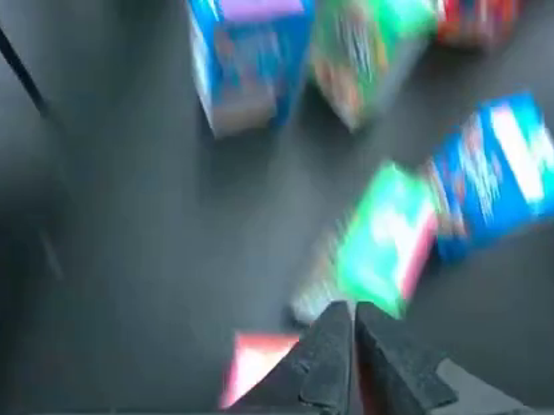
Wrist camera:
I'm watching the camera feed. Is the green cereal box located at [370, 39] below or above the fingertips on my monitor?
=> The green cereal box located at [370, 39] appears above the fingertips in the picture.
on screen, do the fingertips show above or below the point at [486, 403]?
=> The fingertips appear above the point at [486, 403] in the image.
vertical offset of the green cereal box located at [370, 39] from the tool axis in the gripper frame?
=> It's 90 mm up.
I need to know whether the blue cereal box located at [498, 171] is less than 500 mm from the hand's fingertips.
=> Yes.
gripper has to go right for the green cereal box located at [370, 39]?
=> Yes.
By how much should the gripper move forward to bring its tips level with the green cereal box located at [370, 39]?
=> Still 262 mm.
